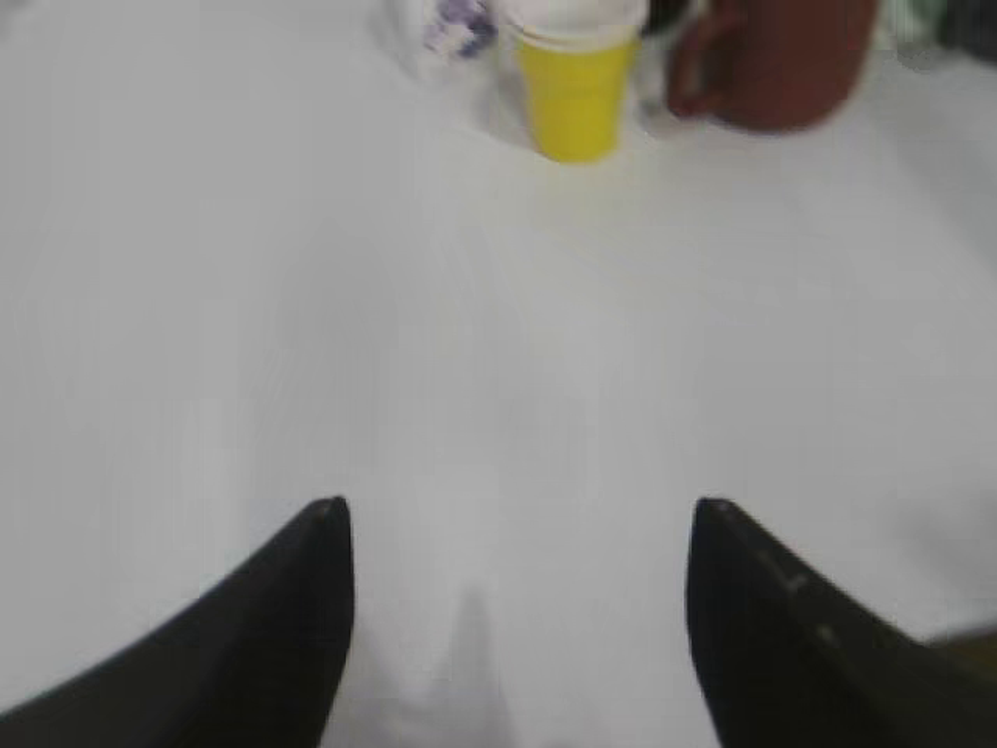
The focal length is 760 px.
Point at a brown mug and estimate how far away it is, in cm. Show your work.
Location: (775, 64)
Endpoints: (669, 66), (862, 66)
Size in the image = 862 - 669 = 193 px
Real size ≈ 10.2 cm
Distance from the camera = focal length × real size / size in the image = 760 × 10.2 / 193 = 40.2 cm
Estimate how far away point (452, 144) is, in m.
0.448
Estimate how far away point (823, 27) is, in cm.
38.0
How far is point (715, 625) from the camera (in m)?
0.102
